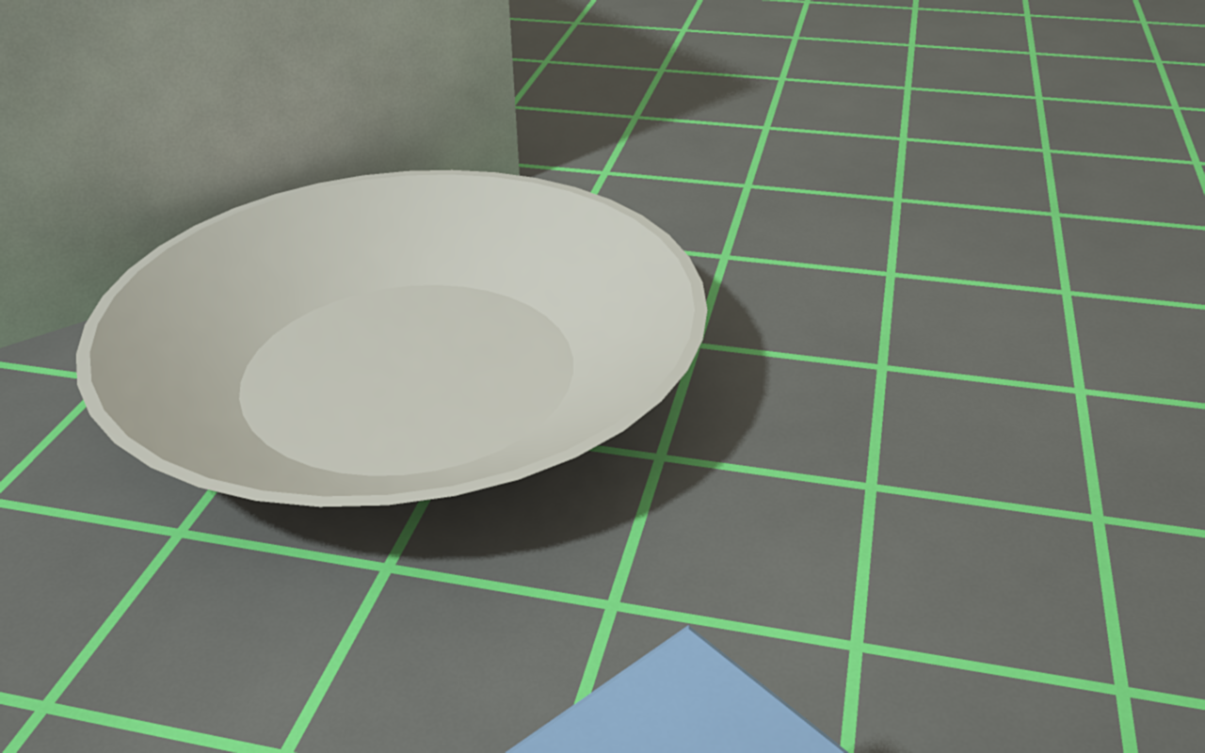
Prompt: What distance is the plate located at column 391, row 338 from the camera at? Reply in plain English.
Response: 31.5 cm or so.

Prompt: Please verify whether the lens is less than 8 cm from the spot at column 724, row 710. Yes or no?
Response: No.

Prompt: Tell me the distance between the camera and the spot at column 759, row 698. Reply in plain English.
Response: 15.7 cm, roughly.

Prompt: Please tell me the depth of the spot at column 709, row 40 as seen from the camera. Reply in plain English.
Response: Roughly 50.8 cm from the viewpoint.

Prompt: Report the depth value at the spot at column 776, row 683. Reply in plain English.
Response: It's 22.3 cm away.

